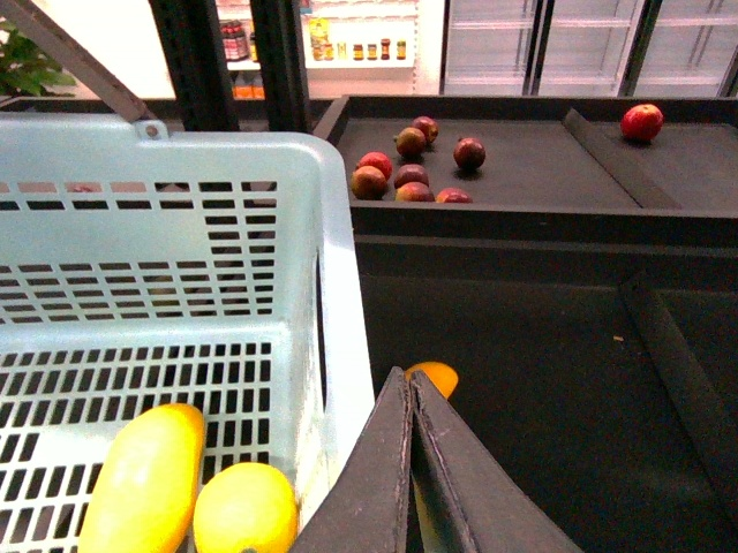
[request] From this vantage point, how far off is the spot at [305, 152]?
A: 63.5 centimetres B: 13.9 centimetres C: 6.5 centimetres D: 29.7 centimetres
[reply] D
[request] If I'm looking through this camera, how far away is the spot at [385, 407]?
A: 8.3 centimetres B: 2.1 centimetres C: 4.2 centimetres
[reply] A
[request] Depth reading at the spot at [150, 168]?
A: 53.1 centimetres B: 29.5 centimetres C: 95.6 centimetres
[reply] B
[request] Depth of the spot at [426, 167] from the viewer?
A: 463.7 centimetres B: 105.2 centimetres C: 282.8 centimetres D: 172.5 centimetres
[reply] B
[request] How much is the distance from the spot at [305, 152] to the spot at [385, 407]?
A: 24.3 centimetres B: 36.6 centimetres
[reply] A
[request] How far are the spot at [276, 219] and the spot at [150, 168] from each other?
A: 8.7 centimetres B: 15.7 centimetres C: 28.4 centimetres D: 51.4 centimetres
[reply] A
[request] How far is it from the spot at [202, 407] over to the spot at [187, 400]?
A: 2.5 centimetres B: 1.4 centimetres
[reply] B
